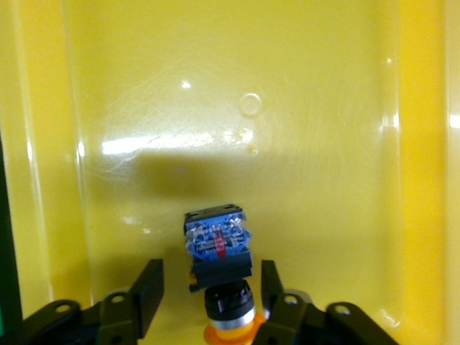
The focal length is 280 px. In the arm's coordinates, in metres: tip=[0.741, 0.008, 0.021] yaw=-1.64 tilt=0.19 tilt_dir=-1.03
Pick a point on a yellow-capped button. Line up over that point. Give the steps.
Yellow-capped button: at (219, 277)
Spot straight below the gripper: (213, 274)
Gap right in the image ≈ 0.003 m
Gap up in the image ≈ 0.001 m
Image right, in the arm's axes = (cos(yaw), sin(yaw)) = (cos(-1.64), sin(-1.64)) = (-0.069, -0.998)
Image up, in the arm's axes = (-sin(yaw), cos(yaw)) = (0.998, -0.069)
Move = gap right × image right + gap up × image up = 0.003 × (-0.069, -0.998) + 0.001 × (0.998, -0.069) = (0.001, -0.003) m
Goal = tip + move = (0.741, 0.008) + (0.001, -0.003) = (0.742, 0.005) m
Distance to move = √(0.001² + (-0.003)²) = 0.003 m
Lined up already (within 0.02 m)? 0.003 < 0.02, so yes
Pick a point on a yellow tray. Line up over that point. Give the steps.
Yellow tray: at (345, 144)
Spot straight below the gripper: (213, 274)
Gap right in the image ≈ 0.095 m
Gap up in the image ≈ 0.079 m
Image right, in the arm's axes = (cos(yaw), sin(yaw)) = (cos(-1.64), sin(-1.64)) = (-0.069, -0.998)
Image up, in the arm's axes = (-sin(yaw), cos(yaw)) = (0.998, -0.069)
Move = gap right × image right + gap up × image up = 0.095 × (-0.069, -0.998) + 0.079 × (0.998, -0.069) = (0.072, -0.100) m
Goal = tip + move = (0.741, 0.008) + (0.072, -0.100) = (0.813, -0.092) m
Distance to move = √(0.072² + (-0.100)²) = 0.123 m
Lined up already (within 0.02 m)? 0.123 ≥ 0.02, so no
